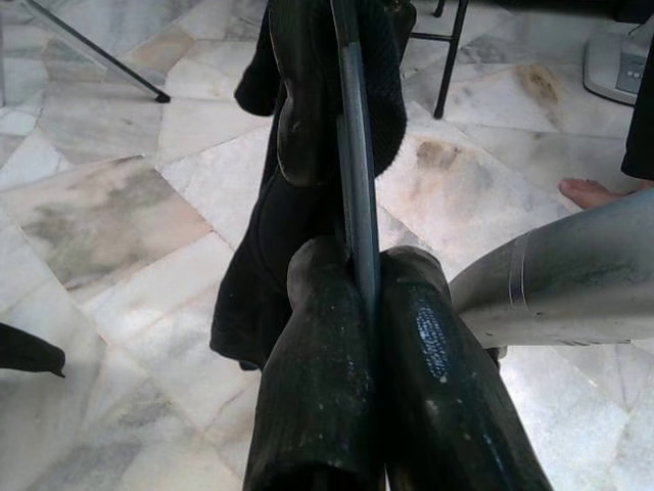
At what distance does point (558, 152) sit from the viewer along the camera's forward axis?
3.435 ft

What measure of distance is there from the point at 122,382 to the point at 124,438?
0.101 m

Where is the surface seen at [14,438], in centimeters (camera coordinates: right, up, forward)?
(-57.1, -34.9, 74.6)

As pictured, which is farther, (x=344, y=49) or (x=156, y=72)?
(x=156, y=72)

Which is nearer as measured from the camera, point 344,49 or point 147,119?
point 344,49

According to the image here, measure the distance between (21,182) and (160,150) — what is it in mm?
327

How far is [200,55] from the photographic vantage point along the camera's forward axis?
118.3cm

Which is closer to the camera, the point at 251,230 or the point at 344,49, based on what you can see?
the point at 344,49

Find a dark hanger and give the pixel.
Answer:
(352, 153)

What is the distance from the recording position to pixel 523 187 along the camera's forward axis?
99.9 centimetres

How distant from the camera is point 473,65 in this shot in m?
1.184

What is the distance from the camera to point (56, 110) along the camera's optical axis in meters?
1.077

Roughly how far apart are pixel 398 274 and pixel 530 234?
0.272m

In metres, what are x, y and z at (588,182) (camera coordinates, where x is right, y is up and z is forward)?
(0.614, 0.150, 0.980)

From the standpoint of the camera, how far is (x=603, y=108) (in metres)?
1.122

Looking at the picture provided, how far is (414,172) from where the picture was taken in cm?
101.8

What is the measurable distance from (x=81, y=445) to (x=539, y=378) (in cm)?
86.5

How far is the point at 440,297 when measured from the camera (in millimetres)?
69
